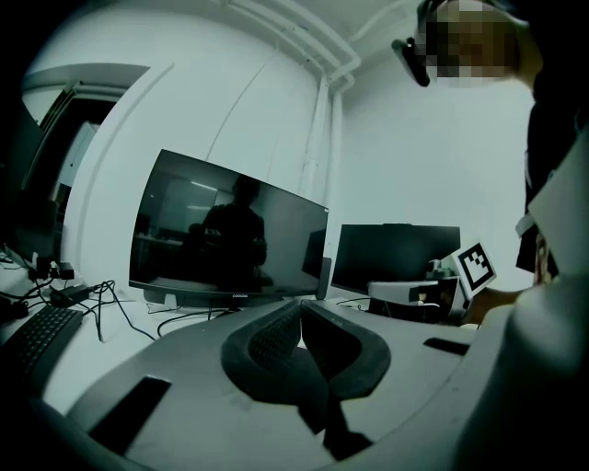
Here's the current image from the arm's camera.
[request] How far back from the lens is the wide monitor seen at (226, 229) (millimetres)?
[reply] 357 mm
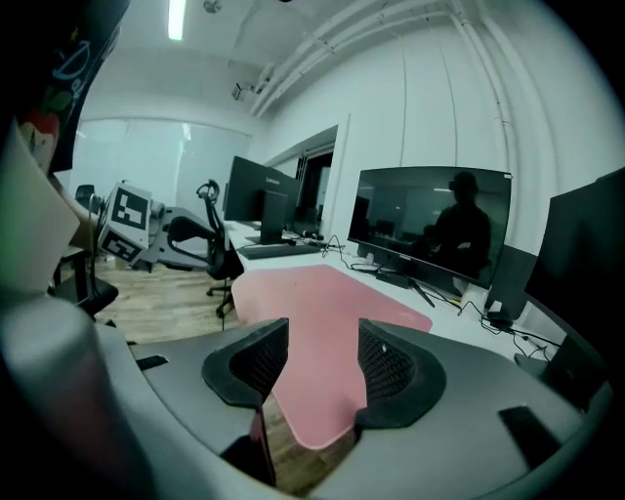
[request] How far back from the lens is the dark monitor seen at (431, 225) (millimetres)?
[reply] 442 mm
